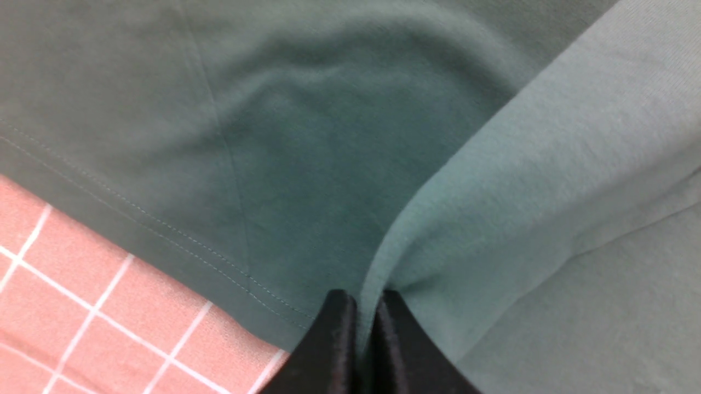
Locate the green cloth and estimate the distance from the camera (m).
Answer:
[273,136], 0.192 m

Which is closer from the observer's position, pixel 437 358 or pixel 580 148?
pixel 437 358

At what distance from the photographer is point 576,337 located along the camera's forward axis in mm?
198

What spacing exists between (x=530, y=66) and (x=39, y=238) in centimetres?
20.9

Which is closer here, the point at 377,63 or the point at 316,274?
the point at 377,63

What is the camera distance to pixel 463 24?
0.178 meters

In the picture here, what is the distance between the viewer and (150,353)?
0.735ft

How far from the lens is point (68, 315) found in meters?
0.220

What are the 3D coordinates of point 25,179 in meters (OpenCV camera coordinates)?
(-0.133, -0.010, 0.202)

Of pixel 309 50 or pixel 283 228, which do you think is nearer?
pixel 309 50

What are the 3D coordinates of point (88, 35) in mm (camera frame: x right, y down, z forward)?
(-98, -62, 184)

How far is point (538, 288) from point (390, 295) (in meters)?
0.110

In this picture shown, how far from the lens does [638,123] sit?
0.144 metres

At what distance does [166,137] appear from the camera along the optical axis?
0.194 m

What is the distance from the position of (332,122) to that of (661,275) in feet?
0.453

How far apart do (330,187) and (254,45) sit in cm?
6.0

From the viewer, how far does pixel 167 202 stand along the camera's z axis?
202 millimetres

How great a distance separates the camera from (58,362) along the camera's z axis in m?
0.229
